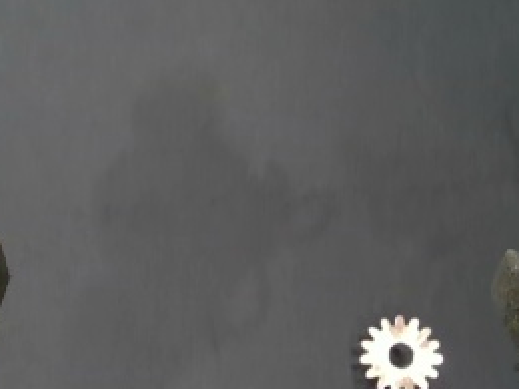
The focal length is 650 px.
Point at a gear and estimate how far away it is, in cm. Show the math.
Pixel: (400, 370)
Endpoints: (372, 327), (427, 382)
Span in the image = √((427 − 372)² + (382 − 327)²) = 78 px
True span ≈ 4.9 cm
Distance = focal length × true span / span in the image = 650 × 4.9 / 78 = 40.8 cm
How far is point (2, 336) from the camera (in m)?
0.44
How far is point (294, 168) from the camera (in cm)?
45.8
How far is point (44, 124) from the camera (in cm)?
46.7
